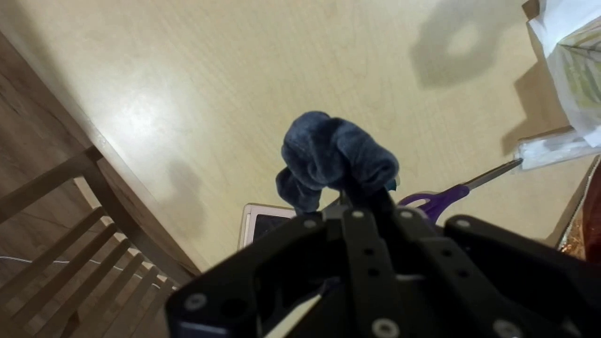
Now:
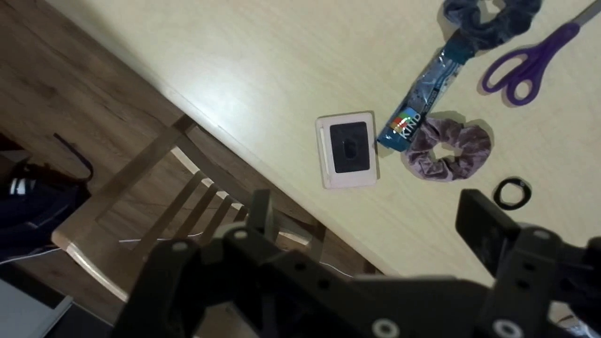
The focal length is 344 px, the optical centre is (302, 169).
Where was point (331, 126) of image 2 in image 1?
[258, 215]
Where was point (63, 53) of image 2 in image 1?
out of view
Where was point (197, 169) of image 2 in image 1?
[99, 204]
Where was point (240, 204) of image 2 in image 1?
[137, 251]
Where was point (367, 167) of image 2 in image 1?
hidden
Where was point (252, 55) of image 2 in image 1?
[200, 132]
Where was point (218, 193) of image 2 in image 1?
[115, 234]
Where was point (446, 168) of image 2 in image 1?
hidden
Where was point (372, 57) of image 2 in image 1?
hidden
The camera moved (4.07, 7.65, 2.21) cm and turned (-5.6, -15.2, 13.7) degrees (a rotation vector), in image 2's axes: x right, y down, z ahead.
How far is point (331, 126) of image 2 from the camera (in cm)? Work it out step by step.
Same point in image 1: (258, 215)
Lens distortion: small
With the camera's turn undone = (258, 215) rotated by (5.6, 15.2, -13.7) degrees = (357, 180)
Shift in y = 180 - 126 = 54 px
Pixels from centre = 180 - 169 = 11 px
Depth = (focal length * move down - pixels from centre * move ahead) / shift = (344 * 7.65 - 11 * 2.21) / 54 = (2631.6 - 24.31) / 54 = 2607.29 / 54 = 48.3 cm
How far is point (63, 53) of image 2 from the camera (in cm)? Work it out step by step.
Same point in image 1: out of view, so can't triangulate
Estimated depth ≈ 132.0 cm
